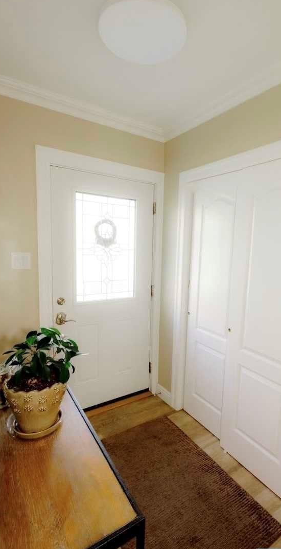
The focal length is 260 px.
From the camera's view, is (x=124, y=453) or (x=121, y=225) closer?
(x=124, y=453)

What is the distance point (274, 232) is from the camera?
1.53m

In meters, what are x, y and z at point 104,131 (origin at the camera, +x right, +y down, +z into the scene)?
(-0.28, -1.14, 2.07)

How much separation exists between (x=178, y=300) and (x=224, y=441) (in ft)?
3.69

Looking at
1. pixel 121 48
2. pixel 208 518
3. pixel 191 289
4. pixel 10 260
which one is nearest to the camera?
pixel 121 48

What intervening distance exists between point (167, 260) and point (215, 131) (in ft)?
3.56

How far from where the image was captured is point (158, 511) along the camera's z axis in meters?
1.46

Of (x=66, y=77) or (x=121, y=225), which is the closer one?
(x=66, y=77)

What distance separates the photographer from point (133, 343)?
97.3 inches

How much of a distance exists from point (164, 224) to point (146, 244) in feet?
0.83

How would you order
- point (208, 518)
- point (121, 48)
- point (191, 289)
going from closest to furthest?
1. point (121, 48)
2. point (208, 518)
3. point (191, 289)

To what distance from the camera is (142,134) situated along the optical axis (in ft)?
7.34

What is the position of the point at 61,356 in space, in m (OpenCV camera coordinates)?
(-0.63, 0.65, 2.06)

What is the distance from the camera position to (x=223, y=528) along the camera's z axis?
1376 mm

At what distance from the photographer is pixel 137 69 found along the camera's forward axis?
4.90 ft

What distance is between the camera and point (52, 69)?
5.04ft

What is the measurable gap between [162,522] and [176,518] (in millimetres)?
78

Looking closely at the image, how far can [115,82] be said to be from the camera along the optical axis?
1634 millimetres

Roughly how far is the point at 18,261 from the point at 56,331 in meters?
0.80

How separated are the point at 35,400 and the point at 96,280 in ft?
4.13

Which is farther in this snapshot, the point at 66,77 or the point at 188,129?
the point at 188,129

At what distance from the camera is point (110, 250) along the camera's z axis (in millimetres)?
2206

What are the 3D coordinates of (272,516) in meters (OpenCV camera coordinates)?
(0.74, 1.35, 1.44)
